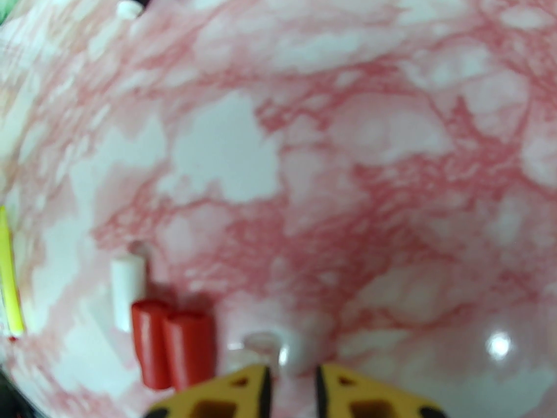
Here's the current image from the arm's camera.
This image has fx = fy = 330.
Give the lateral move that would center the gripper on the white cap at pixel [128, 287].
Left: 7.0 centimeters.
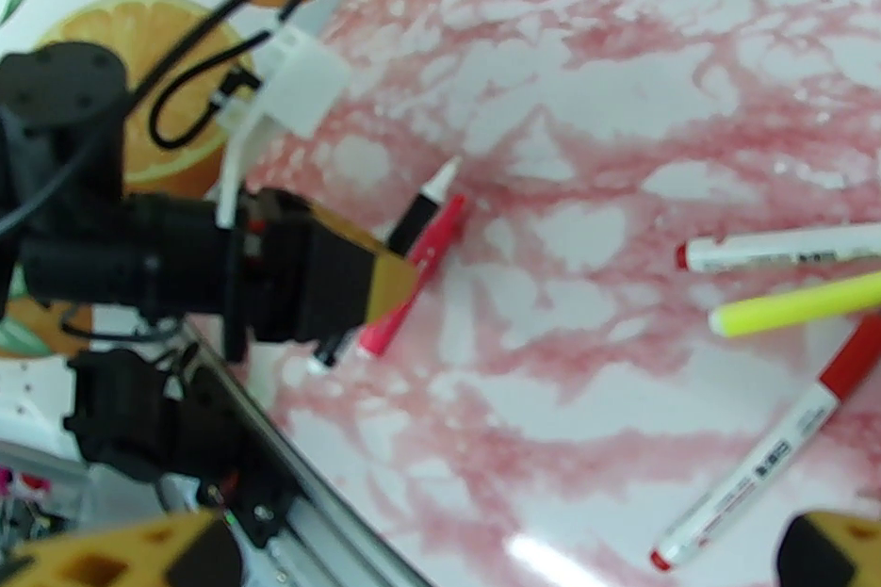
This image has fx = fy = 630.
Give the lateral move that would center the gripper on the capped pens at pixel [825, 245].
Right: 13.7 centimeters.
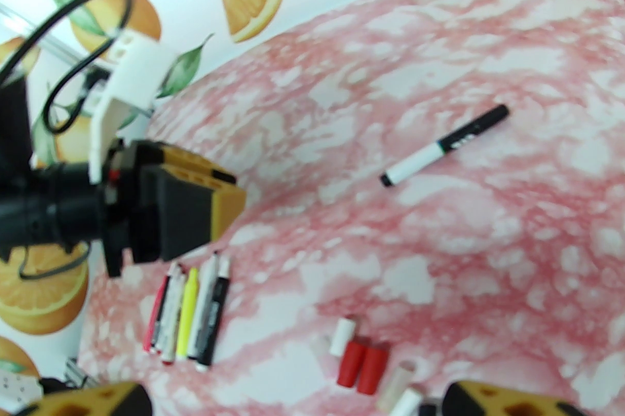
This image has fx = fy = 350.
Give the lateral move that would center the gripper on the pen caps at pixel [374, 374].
Right: 5.6 centimeters.
